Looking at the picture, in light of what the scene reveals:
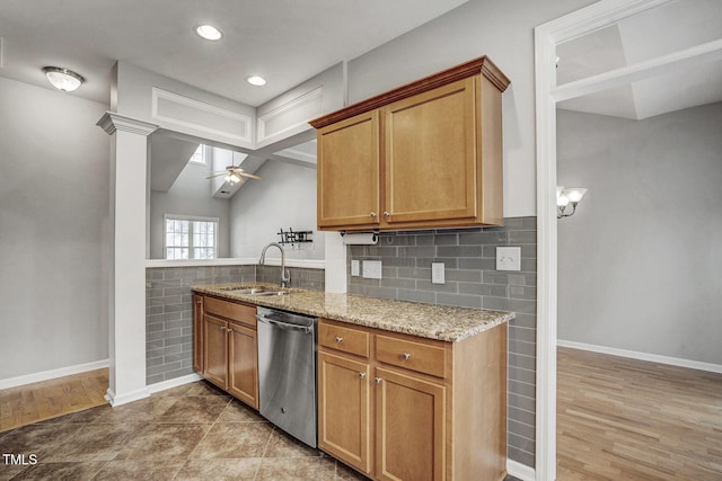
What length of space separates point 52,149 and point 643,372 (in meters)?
6.43

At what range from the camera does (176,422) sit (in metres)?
2.59

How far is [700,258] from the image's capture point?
150 inches

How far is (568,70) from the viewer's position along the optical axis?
1902 millimetres

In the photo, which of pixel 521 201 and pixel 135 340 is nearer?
pixel 521 201

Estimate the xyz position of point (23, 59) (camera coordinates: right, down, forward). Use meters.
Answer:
(-2.78, -1.49, 2.91)

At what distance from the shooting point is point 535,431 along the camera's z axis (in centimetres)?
189

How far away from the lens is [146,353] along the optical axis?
10.2 feet

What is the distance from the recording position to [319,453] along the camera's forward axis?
220cm

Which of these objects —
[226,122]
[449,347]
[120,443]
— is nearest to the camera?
[449,347]

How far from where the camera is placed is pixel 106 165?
12.5 feet

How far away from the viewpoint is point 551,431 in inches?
73.5

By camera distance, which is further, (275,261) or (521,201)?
(275,261)

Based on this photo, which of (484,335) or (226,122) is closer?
(484,335)

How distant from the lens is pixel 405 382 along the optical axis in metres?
1.65

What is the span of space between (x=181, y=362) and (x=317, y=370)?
1.96 metres

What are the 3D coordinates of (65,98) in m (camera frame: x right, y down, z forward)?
(-2.99, -1.44, 3.58)

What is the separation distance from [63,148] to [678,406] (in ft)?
19.9

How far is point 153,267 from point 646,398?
445 centimetres

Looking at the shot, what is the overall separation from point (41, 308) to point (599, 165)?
6.39 m

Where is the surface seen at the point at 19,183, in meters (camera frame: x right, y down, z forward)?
(-3.20, -0.54, 3.32)

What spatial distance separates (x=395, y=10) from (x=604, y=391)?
357 centimetres

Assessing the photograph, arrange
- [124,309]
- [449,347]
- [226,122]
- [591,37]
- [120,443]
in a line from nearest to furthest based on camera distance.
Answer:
[449,347] → [591,37] → [120,443] → [124,309] → [226,122]
